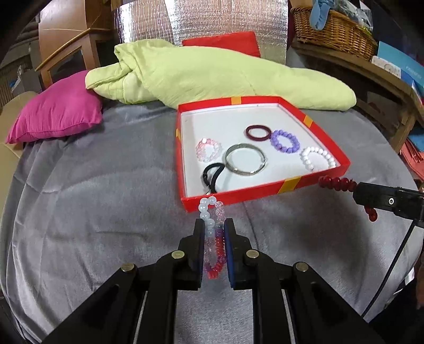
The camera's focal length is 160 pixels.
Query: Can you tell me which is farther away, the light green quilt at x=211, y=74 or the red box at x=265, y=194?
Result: The light green quilt
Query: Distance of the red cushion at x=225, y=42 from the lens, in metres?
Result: 0.636 metres
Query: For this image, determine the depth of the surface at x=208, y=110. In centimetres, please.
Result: 36.4 centimetres
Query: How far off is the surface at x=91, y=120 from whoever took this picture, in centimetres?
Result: 33.0 centimetres
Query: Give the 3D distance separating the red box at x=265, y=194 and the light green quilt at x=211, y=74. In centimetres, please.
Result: 31.6 centimetres
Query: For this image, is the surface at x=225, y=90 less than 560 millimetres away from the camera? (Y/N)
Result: Y
